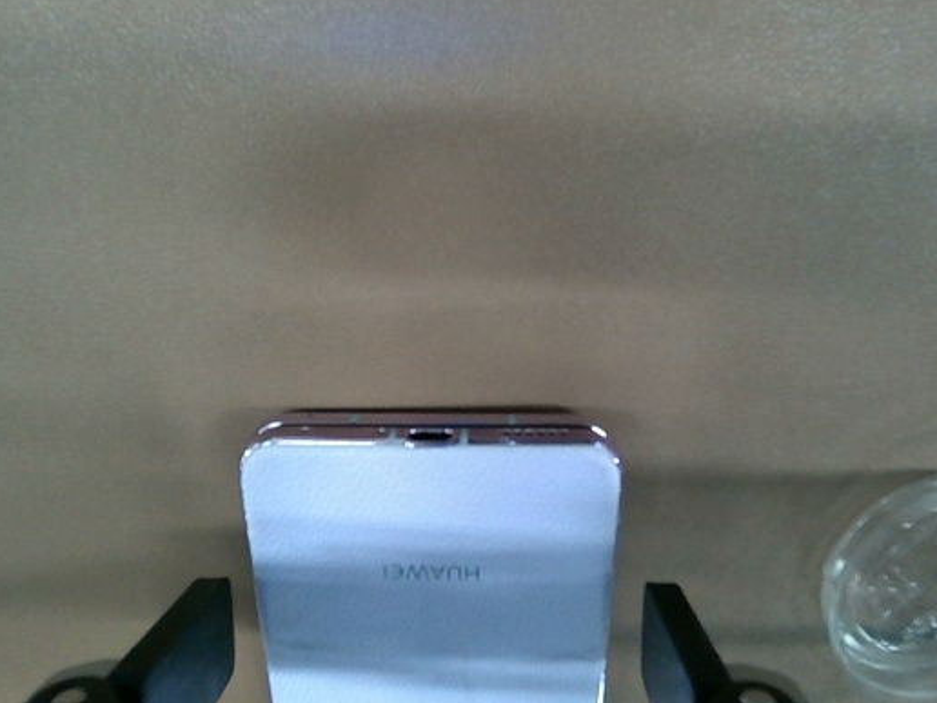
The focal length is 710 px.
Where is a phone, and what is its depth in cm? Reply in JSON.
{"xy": [433, 545], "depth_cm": 14.2}
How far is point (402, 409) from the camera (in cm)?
14.9
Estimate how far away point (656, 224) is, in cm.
13.9
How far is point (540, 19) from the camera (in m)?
0.13
